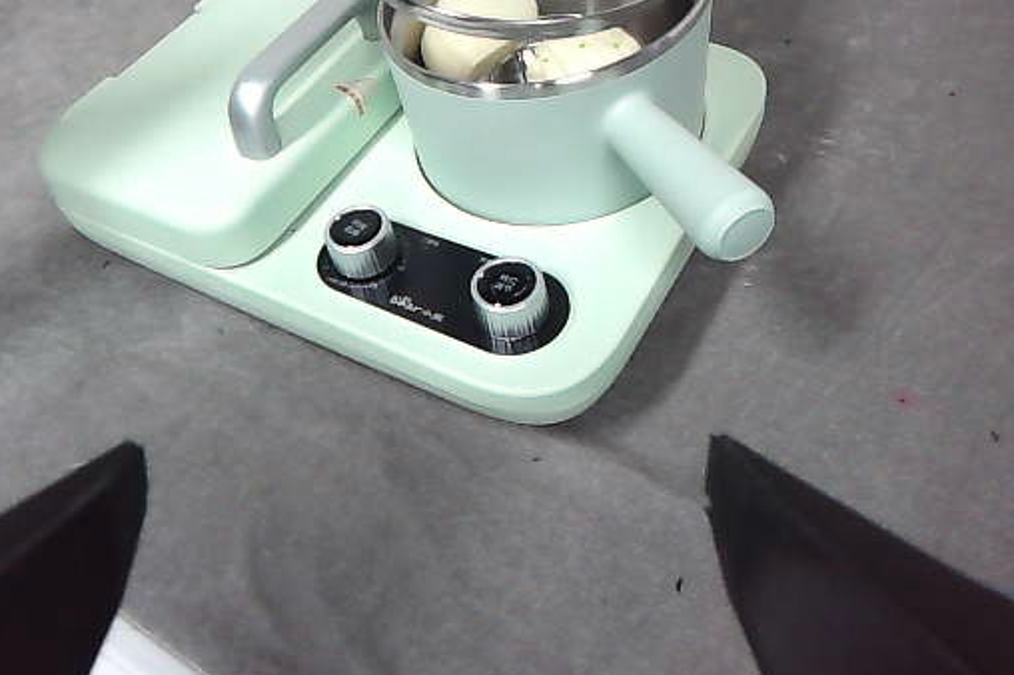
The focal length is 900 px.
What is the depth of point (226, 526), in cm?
42.4
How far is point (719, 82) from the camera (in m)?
0.482
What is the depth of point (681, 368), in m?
0.433
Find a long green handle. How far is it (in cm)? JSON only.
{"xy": [709, 196], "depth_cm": 35.0}
